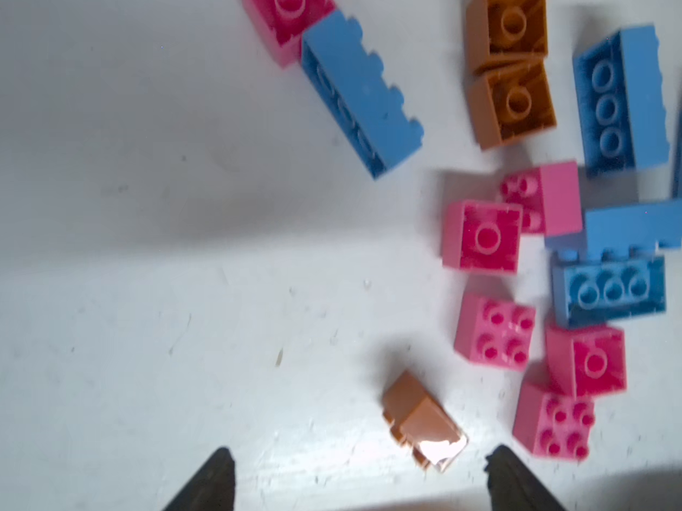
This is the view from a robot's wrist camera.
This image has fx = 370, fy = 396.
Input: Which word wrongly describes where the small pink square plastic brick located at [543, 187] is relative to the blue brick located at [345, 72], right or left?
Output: left
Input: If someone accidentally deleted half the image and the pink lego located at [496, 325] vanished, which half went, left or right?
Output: right
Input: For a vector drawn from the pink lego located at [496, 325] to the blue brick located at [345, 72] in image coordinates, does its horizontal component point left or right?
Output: left
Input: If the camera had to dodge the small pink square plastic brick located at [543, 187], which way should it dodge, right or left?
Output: left
